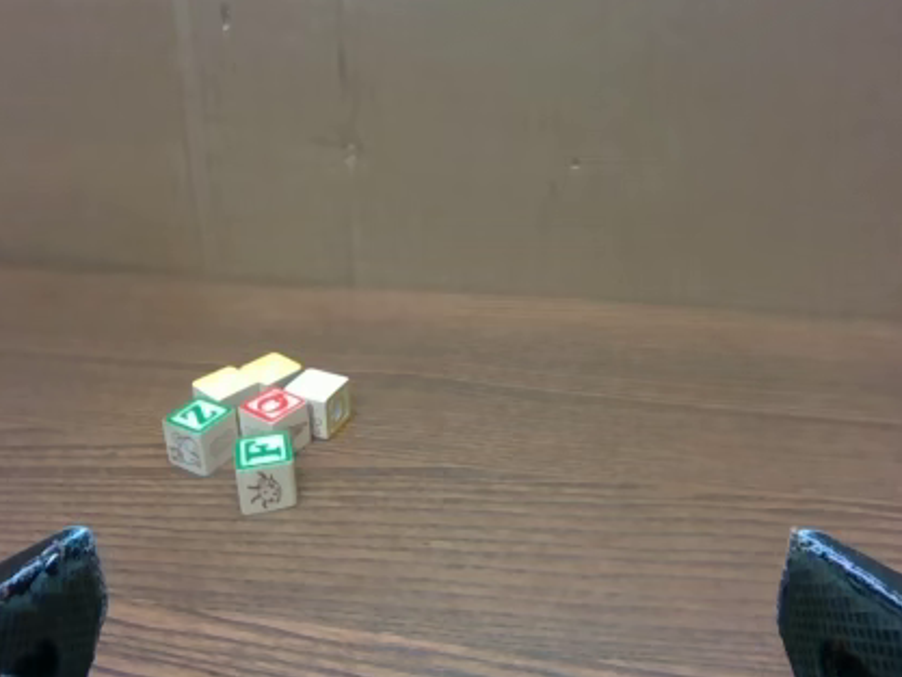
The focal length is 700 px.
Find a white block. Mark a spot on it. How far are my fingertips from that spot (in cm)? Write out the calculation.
Where the fingertips would meet: pixel (435, 568), depth ~ 9.5 cm
White block: pixel (200, 425), depth ~ 39.5 cm
Forward = object depth - fingertip depth = 39.5 - 9.5 = 30.0 cm
Right of the fingertips ~ -13.4 cm
Down from the fingertips ~ 3.0 cm
Distance = sqrt(forward**2 + right**2 + down**2) = sqrt(30.0**2 + (-13.4)**2 + 3.0**2) = 33.0 cm
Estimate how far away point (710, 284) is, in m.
0.599
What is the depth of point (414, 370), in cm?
50.8
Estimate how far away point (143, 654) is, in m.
0.294
